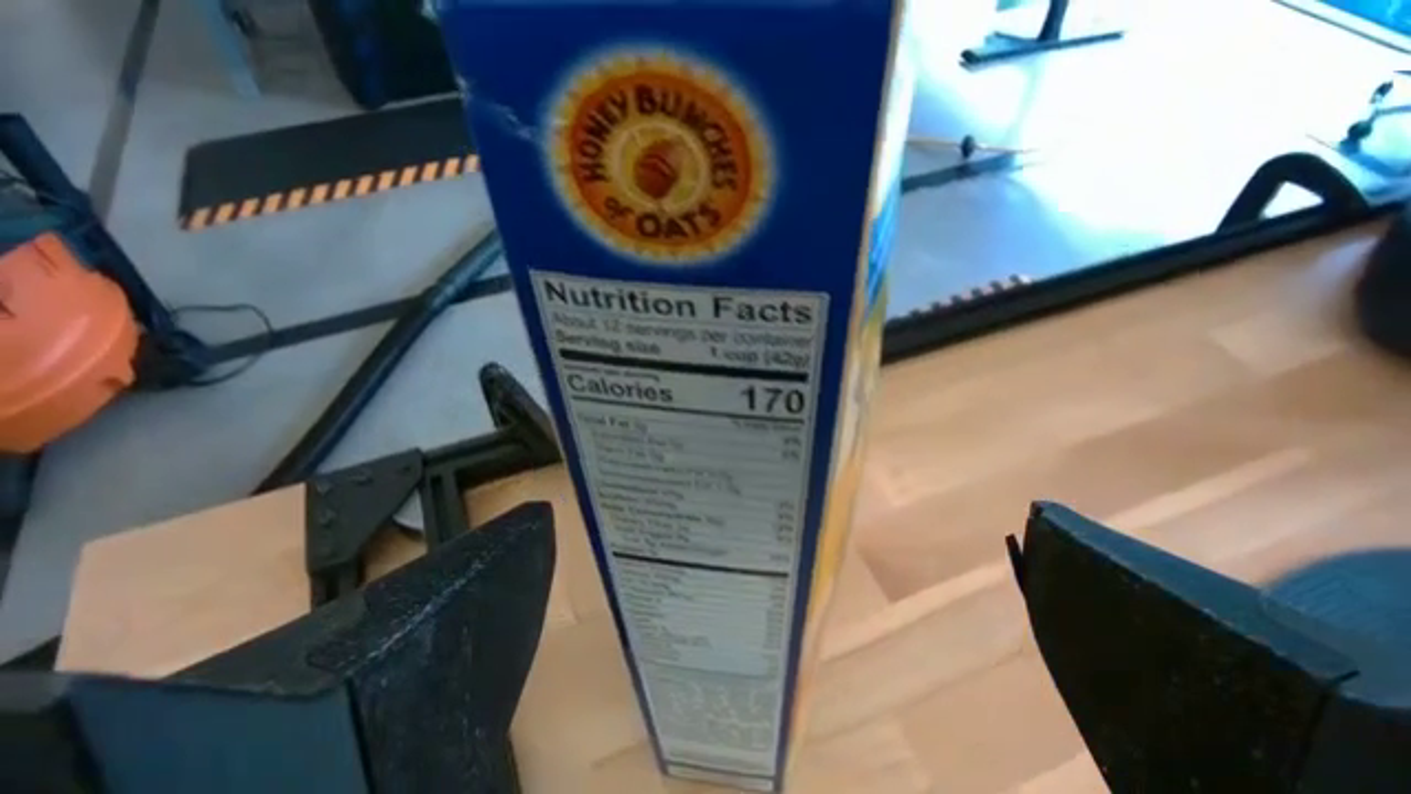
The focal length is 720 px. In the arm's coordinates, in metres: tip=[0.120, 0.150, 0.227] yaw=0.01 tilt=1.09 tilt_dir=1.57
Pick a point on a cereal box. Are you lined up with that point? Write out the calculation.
Cereal box: at (706, 376)
Going straight down, the gripper lands: below the image
Offset right in the image ~ -0.011 m
Offset up in the image ~ 0.021 m
Image right, in the arm's axes = (cos(yaw), sin(yaw)) = (cos(0.01), sin(0.01)) = (1.000, 0.010)
Image up, in the arm's axes = (-sin(yaw), cos(yaw)) = (-0.010, 1.000)
Move = offset right * image right + offset up * image up = -0.011 * (1.000, 0.010) + 0.021 * (-0.010, 1.000) = (-0.011, 0.021) m
New position = tip + move = (0.120, 0.150) + (-0.011, 0.021) = (0.109, 0.171) m
Distance to move = sqrt((-0.011)**2 + 0.021**2) = 0.024 m
Lined up (within 0.02 m)? 0.024 >= 0.02, so no
